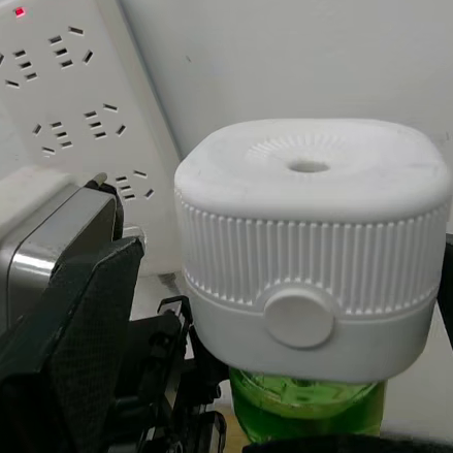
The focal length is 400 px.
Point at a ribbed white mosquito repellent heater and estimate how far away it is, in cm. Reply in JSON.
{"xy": [311, 237], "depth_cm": 6.8}
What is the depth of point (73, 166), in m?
0.251
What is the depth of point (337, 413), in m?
0.086
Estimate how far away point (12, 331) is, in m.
0.062
